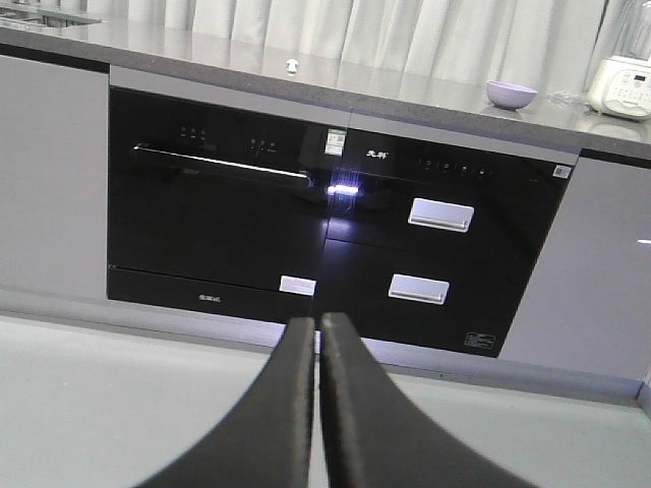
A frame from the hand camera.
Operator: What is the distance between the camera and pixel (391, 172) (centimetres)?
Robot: 129
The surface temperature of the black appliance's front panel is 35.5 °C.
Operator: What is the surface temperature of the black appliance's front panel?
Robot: The front panel's surface temperature is 35.5 °C.
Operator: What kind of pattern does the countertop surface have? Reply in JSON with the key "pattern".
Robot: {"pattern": "speckled"}
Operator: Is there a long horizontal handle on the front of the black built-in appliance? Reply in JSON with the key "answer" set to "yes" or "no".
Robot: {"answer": "yes"}
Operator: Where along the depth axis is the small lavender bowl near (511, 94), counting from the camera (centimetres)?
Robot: 130
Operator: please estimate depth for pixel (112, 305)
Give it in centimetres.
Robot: 148
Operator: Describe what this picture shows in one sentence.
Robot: A kitchen counter with a speckled top holds a small purple bowl and a white appliance, above a built-in glossy black appliance set between grey cabinet panels, with a dark gripper reaching in from the bottom.
